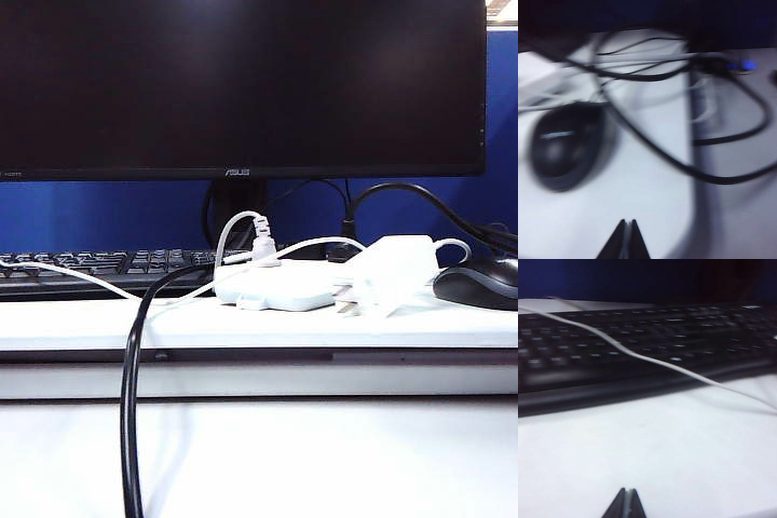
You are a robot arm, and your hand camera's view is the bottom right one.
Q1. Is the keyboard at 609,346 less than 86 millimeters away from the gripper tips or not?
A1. No

